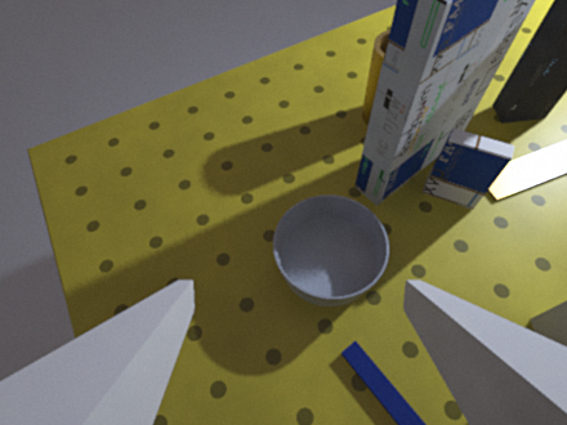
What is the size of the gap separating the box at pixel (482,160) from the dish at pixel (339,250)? Roughly 5.6 centimetres.
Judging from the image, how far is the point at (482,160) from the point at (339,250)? Roughly 10.5 centimetres.
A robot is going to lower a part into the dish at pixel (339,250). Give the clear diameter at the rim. Roughly 6.9 centimetres.
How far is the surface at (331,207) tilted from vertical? Roughly 8°.
